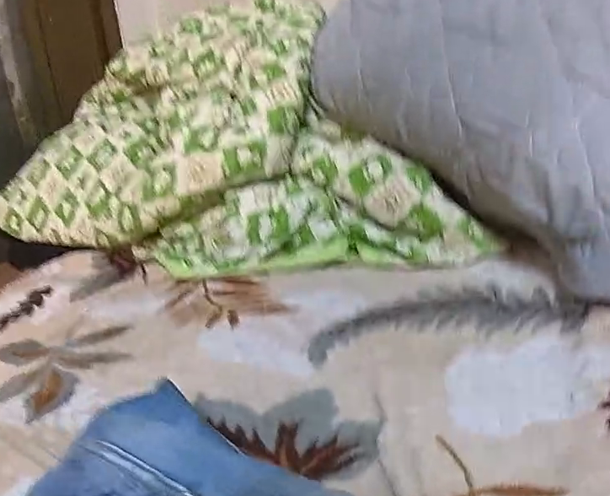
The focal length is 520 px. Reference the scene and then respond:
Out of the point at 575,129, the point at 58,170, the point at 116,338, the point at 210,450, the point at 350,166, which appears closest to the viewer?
the point at 210,450

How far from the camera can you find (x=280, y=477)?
0.193 metres

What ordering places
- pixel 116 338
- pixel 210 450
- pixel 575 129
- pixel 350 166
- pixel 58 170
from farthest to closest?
pixel 58 170 → pixel 350 166 → pixel 116 338 → pixel 575 129 → pixel 210 450

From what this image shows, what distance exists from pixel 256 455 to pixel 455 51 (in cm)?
37.2

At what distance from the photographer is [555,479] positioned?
231mm

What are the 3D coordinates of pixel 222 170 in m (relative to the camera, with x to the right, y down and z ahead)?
(-0.085, -0.080, 0.517)

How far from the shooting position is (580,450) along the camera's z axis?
0.242m

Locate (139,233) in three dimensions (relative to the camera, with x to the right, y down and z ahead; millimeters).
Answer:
(-186, -25, 564)

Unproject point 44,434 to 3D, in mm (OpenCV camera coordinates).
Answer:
(-212, 124, 351)

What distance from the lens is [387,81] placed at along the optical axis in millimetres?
480

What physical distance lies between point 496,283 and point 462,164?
10.5cm

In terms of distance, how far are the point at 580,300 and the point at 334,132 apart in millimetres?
325

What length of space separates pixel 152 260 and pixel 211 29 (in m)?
0.364

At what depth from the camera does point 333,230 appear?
49.3cm

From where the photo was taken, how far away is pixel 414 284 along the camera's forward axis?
42.5 centimetres

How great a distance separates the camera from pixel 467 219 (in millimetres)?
447

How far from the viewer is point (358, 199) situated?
49.9 cm

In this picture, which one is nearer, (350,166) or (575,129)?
(575,129)

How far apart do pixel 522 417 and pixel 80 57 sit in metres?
1.238

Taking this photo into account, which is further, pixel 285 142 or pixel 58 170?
pixel 58 170

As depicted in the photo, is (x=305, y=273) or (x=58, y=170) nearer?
(x=305, y=273)

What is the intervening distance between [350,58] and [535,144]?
0.814 ft

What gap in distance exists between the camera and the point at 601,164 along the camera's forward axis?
1.062 ft
